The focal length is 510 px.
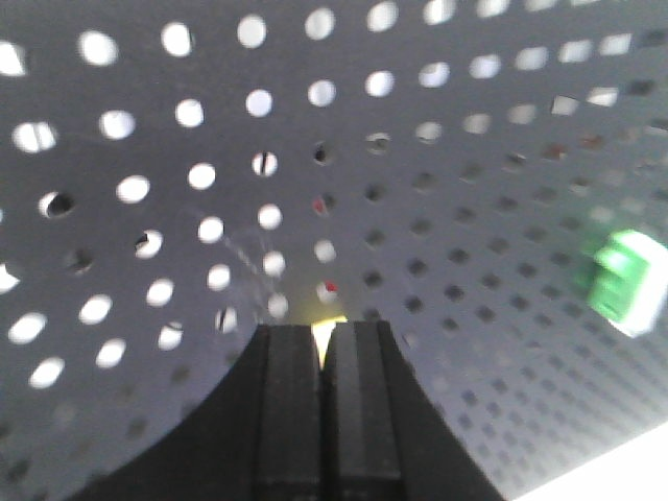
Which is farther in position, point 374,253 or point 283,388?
point 374,253

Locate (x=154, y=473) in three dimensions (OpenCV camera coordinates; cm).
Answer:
(-2.1, 3.0, 6.4)

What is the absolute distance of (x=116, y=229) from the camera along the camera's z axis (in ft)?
0.418

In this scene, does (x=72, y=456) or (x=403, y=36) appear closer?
(x=403, y=36)

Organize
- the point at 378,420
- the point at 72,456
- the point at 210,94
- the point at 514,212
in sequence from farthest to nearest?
the point at 514,212
the point at 72,456
the point at 210,94
the point at 378,420

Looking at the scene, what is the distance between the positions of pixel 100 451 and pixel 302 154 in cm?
10.9

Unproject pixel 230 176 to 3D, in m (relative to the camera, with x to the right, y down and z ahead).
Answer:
(-0.024, -0.013, 0.132)

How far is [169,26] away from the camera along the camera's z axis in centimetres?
11.2

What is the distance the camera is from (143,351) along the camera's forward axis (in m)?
0.147

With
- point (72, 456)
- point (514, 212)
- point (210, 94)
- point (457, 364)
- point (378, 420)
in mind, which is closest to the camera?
point (378, 420)

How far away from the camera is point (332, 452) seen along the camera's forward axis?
0.073 meters

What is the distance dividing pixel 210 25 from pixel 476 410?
191 millimetres

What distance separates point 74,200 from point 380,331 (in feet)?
0.250

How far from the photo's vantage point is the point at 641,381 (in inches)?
10.83

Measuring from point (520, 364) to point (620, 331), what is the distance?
59 mm

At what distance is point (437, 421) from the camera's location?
0.078 meters

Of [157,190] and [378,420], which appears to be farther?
[157,190]

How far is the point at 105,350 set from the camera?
142mm

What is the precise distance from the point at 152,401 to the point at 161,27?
0.350ft

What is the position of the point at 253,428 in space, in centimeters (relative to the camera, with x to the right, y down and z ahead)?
(-1.0, 2.9, 7.4)

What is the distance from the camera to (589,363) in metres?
0.245

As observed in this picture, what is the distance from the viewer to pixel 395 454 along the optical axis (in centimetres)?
7.1

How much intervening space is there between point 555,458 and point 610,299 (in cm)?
12.1
